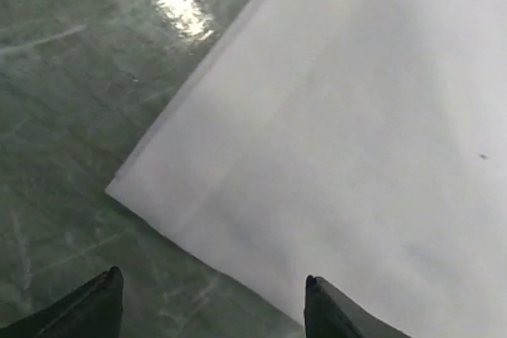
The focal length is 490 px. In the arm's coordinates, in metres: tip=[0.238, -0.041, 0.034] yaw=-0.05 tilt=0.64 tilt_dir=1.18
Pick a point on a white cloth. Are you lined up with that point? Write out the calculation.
White cloth: at (403, 130)
Going straight down, the gripper lands at: (198, 258)
Offset right in the image: about 0.072 m
Offset up in the image: about 0.045 m
Image right, in the arm's axes = (cos(yaw), sin(yaw)) = (cos(-0.05), sin(-0.05)) = (0.999, -0.050)
Image up, in the arm's axes = (-sin(yaw), cos(yaw)) = (0.050, 0.999)
Move = offset right * image right + offset up * image up = 0.072 * (0.999, -0.050) + 0.045 * (0.050, 0.999) = (0.074, 0.041) m
Target = tip + move = (0.238, -0.041) + (0.074, 0.041) = (0.312, 0.000) m
Length of the move = sqrt(0.074^2 + 0.041^2) = 0.085 m
Lined up (within 0.02 m)? 0.085 >= 0.02, so no
